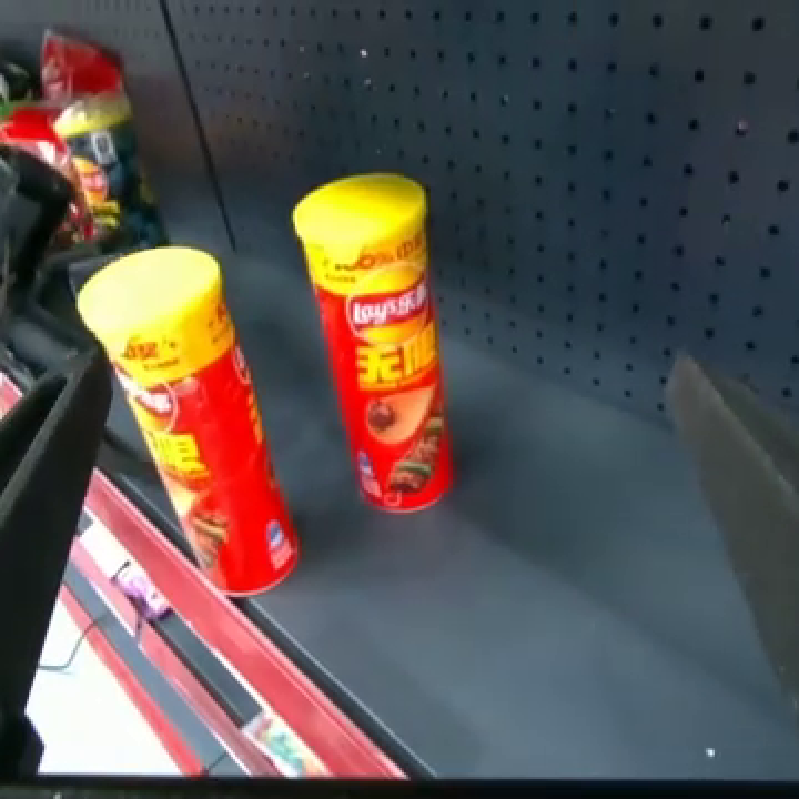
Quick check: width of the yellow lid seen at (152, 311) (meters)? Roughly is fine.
0.06 m
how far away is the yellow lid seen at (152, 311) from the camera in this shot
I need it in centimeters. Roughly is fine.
32 cm
